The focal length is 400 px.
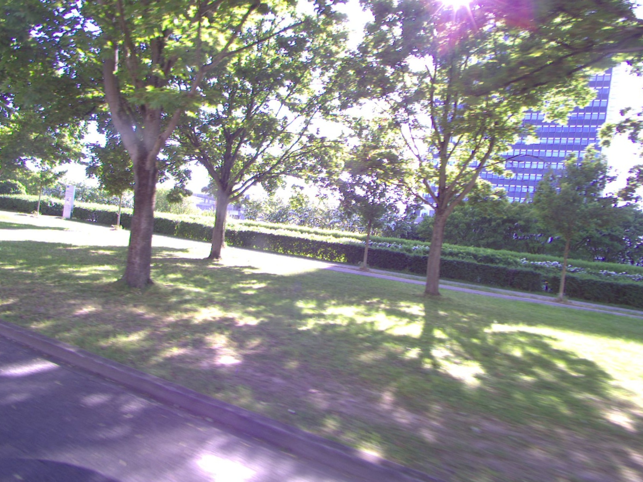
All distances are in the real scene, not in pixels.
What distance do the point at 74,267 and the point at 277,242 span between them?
63.6ft

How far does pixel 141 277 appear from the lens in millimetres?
8098

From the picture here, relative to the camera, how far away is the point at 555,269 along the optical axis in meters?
28.1

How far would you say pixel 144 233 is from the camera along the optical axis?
26.5 feet

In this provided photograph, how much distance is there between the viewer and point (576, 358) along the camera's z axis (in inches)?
293

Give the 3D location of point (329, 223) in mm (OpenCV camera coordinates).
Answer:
(918, -1983, 48813)

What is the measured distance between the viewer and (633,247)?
33708 mm

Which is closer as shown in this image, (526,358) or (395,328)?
(526,358)

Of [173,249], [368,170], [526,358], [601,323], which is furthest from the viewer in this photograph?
[173,249]

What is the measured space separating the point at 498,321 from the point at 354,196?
462 inches

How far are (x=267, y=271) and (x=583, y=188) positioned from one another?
16.7 m

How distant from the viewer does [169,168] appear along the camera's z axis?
71.3ft

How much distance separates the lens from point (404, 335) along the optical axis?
23.9ft

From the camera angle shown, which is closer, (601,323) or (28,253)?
(28,253)

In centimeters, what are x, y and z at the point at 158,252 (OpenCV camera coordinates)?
(-823, 59, 1978)

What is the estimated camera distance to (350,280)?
57.6 ft

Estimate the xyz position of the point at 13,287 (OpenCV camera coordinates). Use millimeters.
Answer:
(-5644, 816, 7035)

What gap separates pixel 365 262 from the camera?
2338 cm

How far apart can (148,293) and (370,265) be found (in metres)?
22.1

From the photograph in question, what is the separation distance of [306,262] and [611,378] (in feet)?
62.2

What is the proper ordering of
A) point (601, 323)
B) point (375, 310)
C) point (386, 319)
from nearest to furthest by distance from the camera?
1. point (386, 319)
2. point (375, 310)
3. point (601, 323)

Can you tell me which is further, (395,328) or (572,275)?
(572,275)

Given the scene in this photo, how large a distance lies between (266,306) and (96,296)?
3312 millimetres
